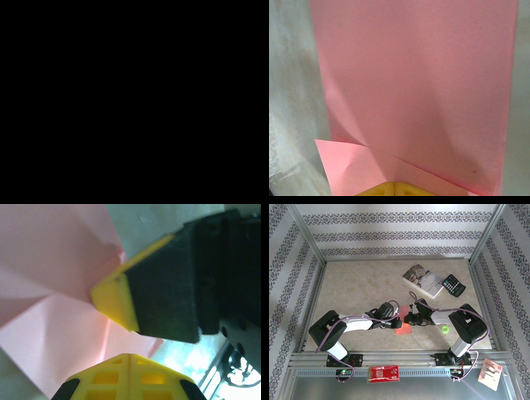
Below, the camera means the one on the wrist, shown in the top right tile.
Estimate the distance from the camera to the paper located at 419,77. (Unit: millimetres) Somewhere near 70mm.
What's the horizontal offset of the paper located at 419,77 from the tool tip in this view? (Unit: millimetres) Estimate: 9mm to the right.
